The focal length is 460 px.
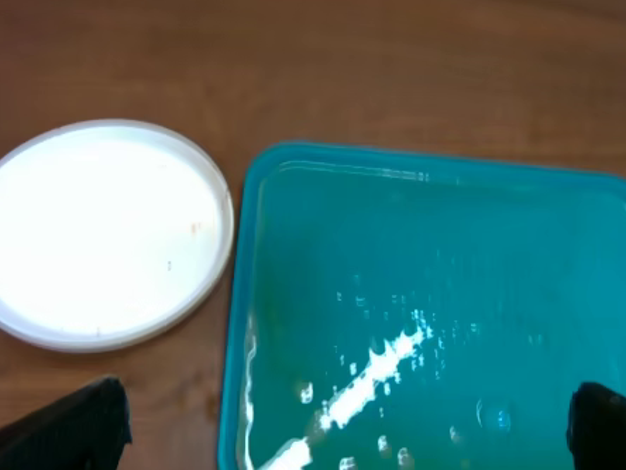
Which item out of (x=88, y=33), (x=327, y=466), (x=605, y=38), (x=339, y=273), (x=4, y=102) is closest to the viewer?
(x=327, y=466)

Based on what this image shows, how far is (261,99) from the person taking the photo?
467 millimetres

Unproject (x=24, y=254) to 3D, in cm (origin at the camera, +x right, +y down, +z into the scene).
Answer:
(-21.4, 1.5, 35.6)

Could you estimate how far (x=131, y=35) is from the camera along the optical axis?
48.9 cm

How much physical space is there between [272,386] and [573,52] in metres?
0.565

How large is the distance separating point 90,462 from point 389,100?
0.461m

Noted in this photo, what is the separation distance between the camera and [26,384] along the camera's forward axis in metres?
0.316

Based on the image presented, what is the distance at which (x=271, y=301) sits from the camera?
1.179 ft

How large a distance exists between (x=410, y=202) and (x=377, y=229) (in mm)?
46

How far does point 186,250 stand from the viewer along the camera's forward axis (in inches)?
14.53

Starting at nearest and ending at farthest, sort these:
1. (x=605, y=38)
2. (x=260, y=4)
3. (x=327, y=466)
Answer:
(x=327, y=466)
(x=260, y=4)
(x=605, y=38)

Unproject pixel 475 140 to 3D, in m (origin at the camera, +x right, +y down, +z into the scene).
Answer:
(0.174, -0.101, 0.476)

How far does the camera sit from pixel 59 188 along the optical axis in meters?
0.383

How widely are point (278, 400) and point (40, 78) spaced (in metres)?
0.370

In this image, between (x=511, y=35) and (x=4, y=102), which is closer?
(x=4, y=102)

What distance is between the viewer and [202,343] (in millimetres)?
342

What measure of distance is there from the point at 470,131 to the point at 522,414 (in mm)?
288

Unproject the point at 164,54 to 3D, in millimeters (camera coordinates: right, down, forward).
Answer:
(-151, -185, 482)

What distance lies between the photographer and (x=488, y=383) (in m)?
0.346

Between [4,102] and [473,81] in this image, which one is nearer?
[4,102]

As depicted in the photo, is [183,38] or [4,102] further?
[183,38]

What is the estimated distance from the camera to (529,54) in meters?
0.563

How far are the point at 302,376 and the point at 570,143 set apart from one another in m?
0.394
